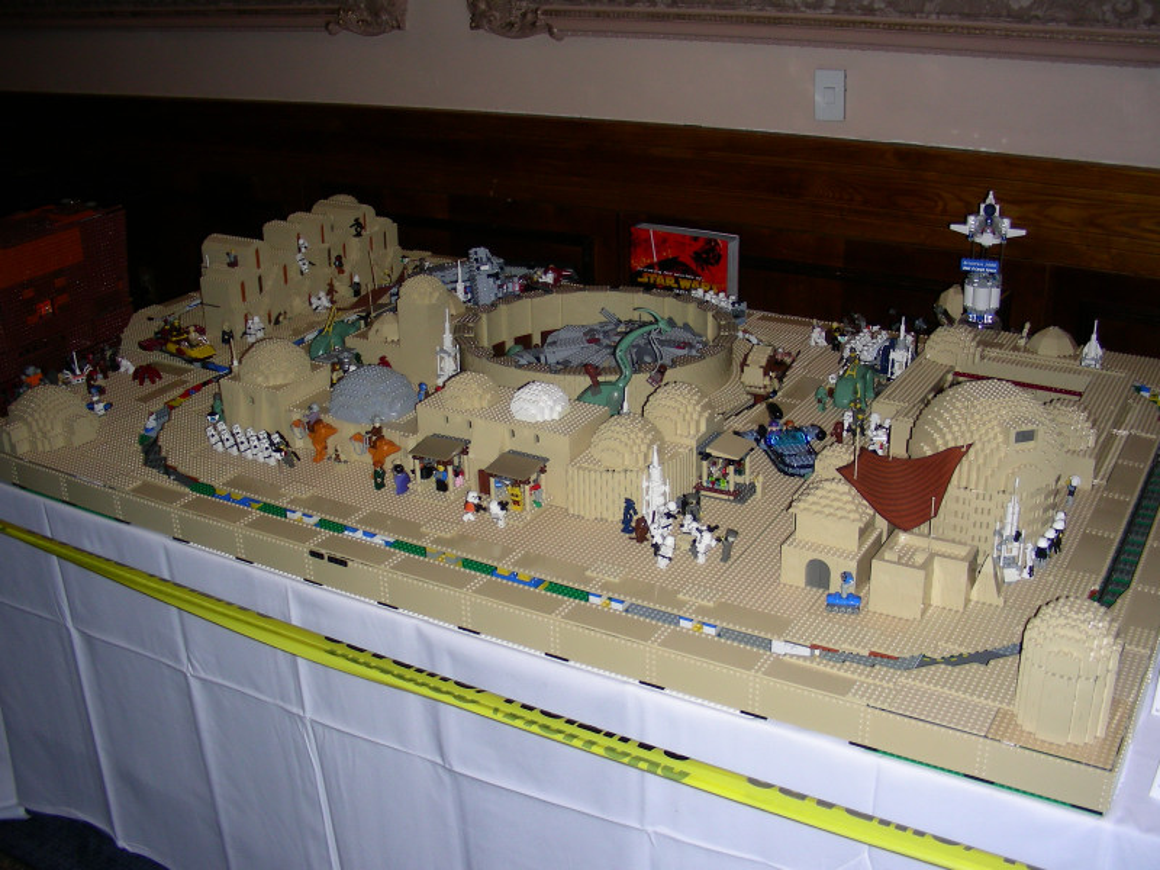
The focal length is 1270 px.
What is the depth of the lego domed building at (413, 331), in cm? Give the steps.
Opposite edges: (440, 282), (364, 362)
True size ~ 19.3 cm
Size in the image = sqrt((440 - 364)**2 + (362 - 282)**2) = 110 px
Depth = focal length * true size / size in the image = 1270 * 19.3 / 110 = 222.8 cm
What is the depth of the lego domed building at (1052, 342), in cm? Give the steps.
Opposite edges: (1028, 340), (1078, 349)
True size ~ 8.7 cm
Size in the image = sqrt((1078 - 1028)**2 + (349 - 340)**2) = 51 px
Depth = focal length * true size / size in the image = 1270 * 8.7 / 51 = 216.6 cm
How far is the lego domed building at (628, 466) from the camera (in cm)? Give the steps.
Opposite edges: (566, 470), (697, 470)
True size ~ 17.9 cm
Size in the image = 697 - 566 = 131 px
Depth = focal length * true size / size in the image = 1270 * 17.9 / 131 = 173.5 cm
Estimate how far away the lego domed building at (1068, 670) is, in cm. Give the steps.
Opposite edges: (1068, 596), (1068, 745)
True size ~ 14.7 cm
Size in the image = 745 - 596 = 149 px
Depth = focal length * true size / size in the image = 1270 * 14.7 / 149 = 125.3 cm
